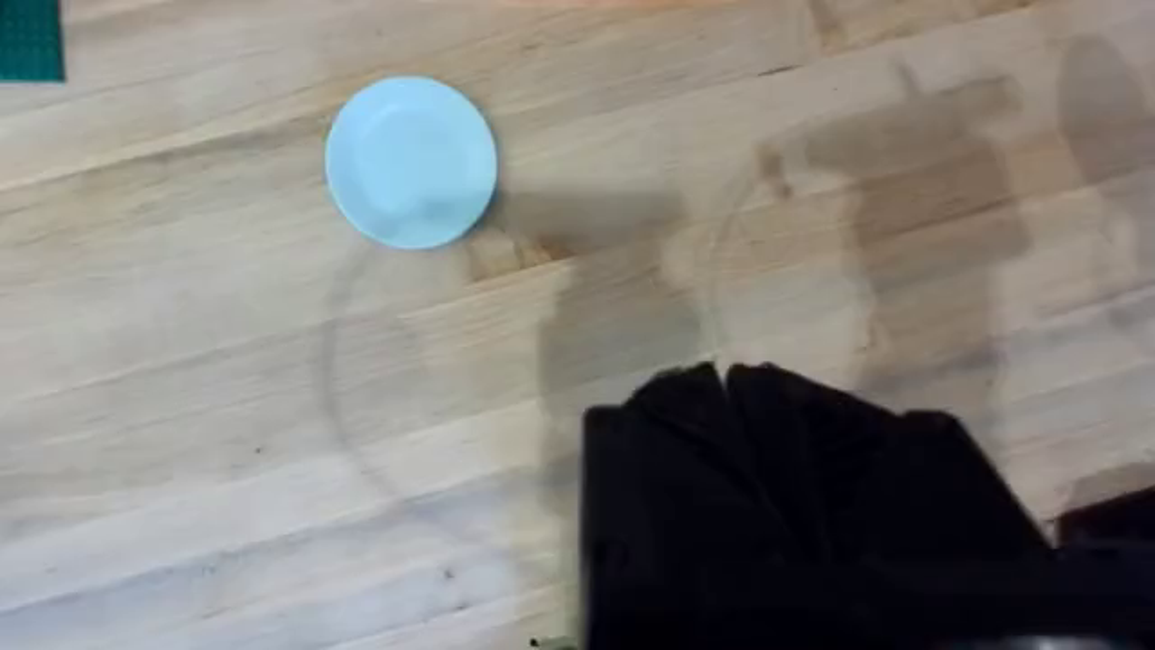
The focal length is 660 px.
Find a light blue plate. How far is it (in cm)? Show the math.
Pixel: (410, 159)
Edge pixels: (323, 162), (497, 162)
Size in pixels = 497 − 323 = 174 px
Physical size ≈ 11.6 cm
Distance = focal length × physical size / size in pixels = 660 × 11.6 / 174 = 44.0 cm
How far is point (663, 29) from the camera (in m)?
0.457
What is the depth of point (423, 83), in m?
0.441
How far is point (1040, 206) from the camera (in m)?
0.488
